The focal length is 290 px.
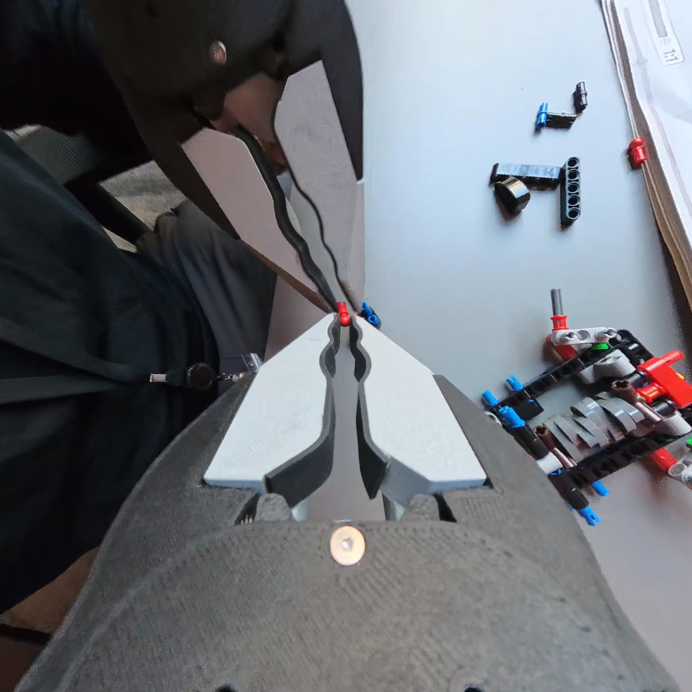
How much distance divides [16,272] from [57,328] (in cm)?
4.3

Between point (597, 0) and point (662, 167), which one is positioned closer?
point (662, 167)

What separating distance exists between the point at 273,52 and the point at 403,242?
123 mm

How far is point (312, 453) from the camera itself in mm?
70

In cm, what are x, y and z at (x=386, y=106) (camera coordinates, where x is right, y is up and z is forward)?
(3.0, 18.0, 21.9)

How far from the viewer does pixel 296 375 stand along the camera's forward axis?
95 millimetres

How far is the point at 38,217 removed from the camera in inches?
8.49

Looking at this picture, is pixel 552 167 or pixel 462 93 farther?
pixel 462 93

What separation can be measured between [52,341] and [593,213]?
14.18 inches

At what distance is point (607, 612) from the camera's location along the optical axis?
4.6cm

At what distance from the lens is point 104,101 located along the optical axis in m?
0.269

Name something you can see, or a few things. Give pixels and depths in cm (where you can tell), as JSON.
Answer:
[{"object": "black beam", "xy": [571, 191], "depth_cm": 17.4}, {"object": "small red pin", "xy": [342, 311]}, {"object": "open instruction booklet", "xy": [666, 112], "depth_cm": 16.4}, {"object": "partly built model", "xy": [599, 404], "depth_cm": 13.8}]

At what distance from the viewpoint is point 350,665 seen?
38 millimetres

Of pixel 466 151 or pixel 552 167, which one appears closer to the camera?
pixel 552 167

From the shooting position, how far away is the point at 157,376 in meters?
0.263

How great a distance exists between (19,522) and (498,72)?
1.440ft

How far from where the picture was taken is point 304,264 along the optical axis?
140 mm

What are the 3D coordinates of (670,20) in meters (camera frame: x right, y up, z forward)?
(0.192, 0.192, 0.171)
